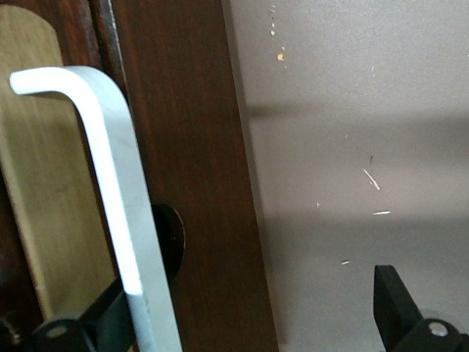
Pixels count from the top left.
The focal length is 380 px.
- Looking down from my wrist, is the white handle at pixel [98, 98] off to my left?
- Yep.
